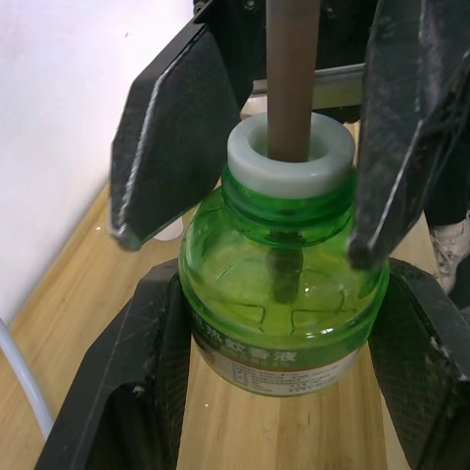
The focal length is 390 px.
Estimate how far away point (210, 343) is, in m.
0.073
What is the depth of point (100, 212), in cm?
41.3
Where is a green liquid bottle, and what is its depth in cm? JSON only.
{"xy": [285, 312], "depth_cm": 6.6}
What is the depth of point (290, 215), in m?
0.062
